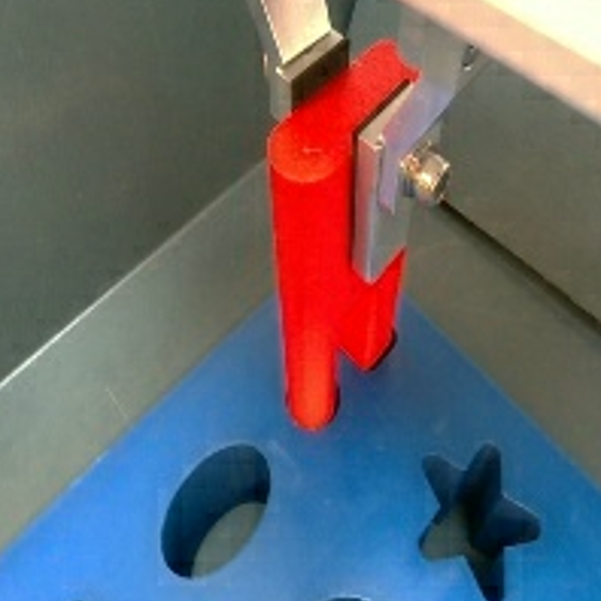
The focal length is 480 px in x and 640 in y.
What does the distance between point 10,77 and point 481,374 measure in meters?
0.241

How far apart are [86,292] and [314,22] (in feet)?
0.690

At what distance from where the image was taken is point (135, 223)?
0.293 metres

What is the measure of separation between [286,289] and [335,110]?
43 mm

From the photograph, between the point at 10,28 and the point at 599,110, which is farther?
the point at 10,28

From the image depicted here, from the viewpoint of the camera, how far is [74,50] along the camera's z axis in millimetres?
244

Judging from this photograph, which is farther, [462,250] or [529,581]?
[462,250]

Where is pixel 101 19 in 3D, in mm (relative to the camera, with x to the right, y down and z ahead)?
(-102, -108, 248)

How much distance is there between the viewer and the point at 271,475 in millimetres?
184

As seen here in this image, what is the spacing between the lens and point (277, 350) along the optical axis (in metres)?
0.212

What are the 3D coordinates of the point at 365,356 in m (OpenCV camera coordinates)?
(0.027, 0.017, 0.191)

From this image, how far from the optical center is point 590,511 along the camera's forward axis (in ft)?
0.566

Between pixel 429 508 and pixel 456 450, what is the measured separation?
22 mm

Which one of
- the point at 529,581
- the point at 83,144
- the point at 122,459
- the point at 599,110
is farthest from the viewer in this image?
the point at 83,144

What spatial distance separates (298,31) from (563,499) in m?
0.158

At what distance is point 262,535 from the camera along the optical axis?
0.174 metres

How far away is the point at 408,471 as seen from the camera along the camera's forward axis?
0.183 metres

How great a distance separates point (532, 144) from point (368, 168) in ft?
0.668

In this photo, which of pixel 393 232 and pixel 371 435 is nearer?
pixel 393 232

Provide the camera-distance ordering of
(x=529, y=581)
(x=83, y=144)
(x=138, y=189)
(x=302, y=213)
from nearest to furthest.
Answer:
(x=302, y=213) → (x=529, y=581) → (x=83, y=144) → (x=138, y=189)

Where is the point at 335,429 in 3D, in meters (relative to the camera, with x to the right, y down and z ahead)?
(0.014, 0.040, 0.192)

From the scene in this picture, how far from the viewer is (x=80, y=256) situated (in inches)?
10.90

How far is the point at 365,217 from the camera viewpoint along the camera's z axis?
0.130m
